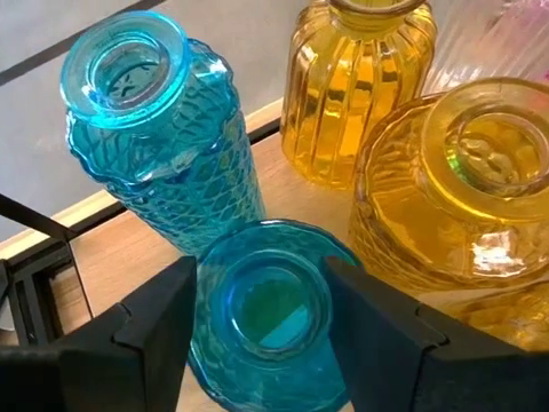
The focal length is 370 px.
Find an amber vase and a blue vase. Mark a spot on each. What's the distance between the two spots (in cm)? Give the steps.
Amber vase: at (361, 47), depth ≈ 12.8 cm
Blue vase: at (159, 141), depth ≈ 9.9 cm
Gap in the image plane ≈ 7.5 cm
Depth gap = 12.8 − 9.9 = 2.9 cm
Distance = √(gap in the image plane² + depth gap²) = √(7.5² + 2.9²) = 8.0 cm
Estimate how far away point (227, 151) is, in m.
0.11
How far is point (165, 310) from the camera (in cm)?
7.0
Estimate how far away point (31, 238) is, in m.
0.27
